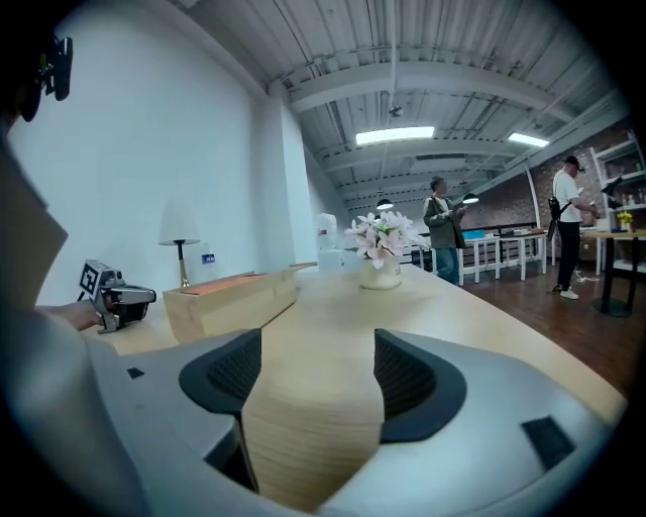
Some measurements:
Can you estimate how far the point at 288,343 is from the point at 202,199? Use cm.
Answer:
93.2 centimeters
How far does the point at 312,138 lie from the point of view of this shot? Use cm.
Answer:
234.4 centimeters
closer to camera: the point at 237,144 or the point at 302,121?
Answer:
The point at 237,144
